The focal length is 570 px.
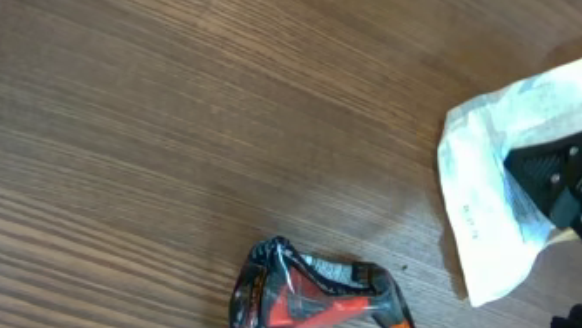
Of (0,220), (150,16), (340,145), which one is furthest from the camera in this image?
(340,145)

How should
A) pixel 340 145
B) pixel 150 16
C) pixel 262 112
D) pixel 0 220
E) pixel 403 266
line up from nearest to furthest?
pixel 0 220 → pixel 150 16 → pixel 262 112 → pixel 340 145 → pixel 403 266

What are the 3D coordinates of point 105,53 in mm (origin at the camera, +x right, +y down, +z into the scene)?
(-105, -63, 316)

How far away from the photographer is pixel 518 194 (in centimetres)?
43.0

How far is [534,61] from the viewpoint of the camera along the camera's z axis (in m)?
0.443

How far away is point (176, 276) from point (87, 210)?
6.7 centimetres

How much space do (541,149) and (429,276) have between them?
0.393 ft

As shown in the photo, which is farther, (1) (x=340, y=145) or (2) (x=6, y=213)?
(1) (x=340, y=145)

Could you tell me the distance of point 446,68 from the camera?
410 mm

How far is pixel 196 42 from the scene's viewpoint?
336 mm

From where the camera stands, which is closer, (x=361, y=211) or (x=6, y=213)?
(x=6, y=213)

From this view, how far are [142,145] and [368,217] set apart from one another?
0.162 m

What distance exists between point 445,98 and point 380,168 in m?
0.073

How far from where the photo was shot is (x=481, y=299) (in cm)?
43.8

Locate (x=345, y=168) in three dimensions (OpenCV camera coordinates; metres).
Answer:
(0.037, 0.003, 0.384)

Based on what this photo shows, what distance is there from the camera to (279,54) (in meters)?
0.358

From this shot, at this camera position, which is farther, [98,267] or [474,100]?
[474,100]

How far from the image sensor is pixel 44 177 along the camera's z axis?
31.0 cm

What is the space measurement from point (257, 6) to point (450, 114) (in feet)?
0.540

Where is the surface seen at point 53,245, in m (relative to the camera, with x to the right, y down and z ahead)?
(-0.133, 0.045, 0.315)

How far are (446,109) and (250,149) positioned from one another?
0.504 feet

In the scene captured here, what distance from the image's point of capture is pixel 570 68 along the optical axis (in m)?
0.452

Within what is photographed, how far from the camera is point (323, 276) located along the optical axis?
35.8cm
